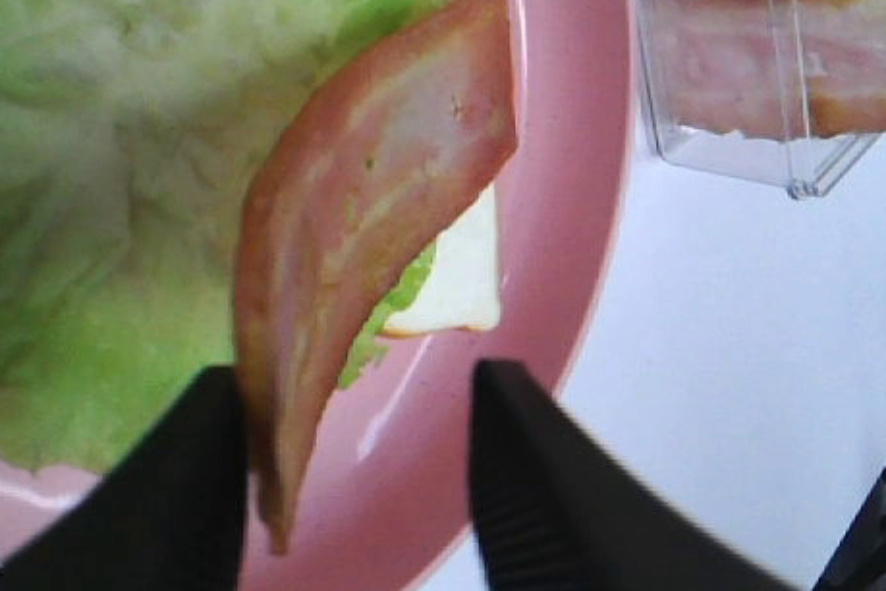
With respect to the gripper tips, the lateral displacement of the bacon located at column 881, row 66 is 0.134m right.
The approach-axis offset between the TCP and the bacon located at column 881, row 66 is 0.133m.
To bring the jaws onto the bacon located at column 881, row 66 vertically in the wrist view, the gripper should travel 0.013m up.
